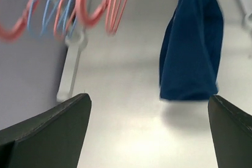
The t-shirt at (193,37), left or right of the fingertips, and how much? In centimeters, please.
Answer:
right by 5.8 centimeters
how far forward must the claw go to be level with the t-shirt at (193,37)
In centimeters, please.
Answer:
18.1 centimeters
